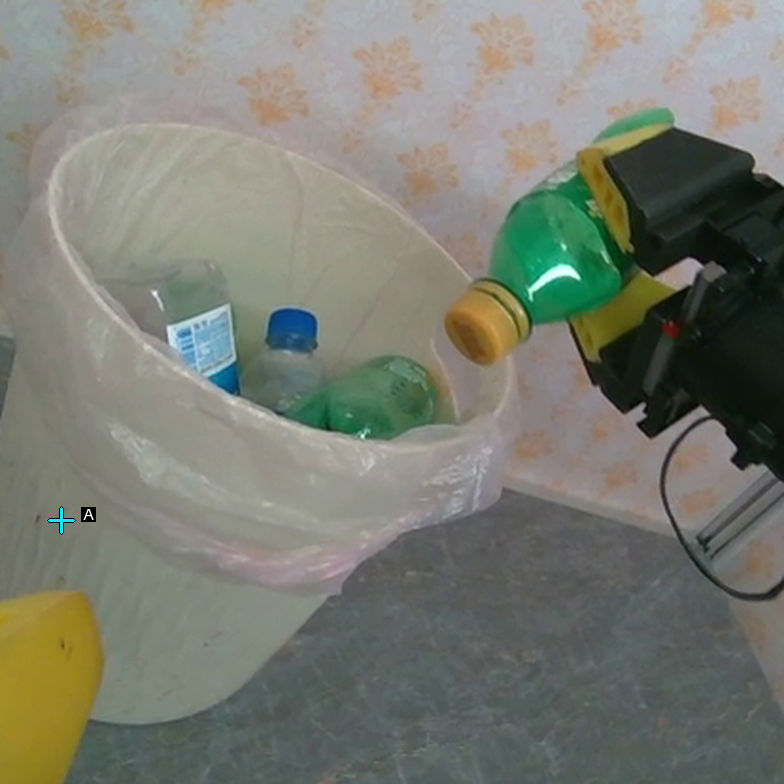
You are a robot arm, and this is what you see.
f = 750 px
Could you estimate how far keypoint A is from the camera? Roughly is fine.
That's 36 cm.
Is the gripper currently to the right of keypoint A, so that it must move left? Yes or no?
yes
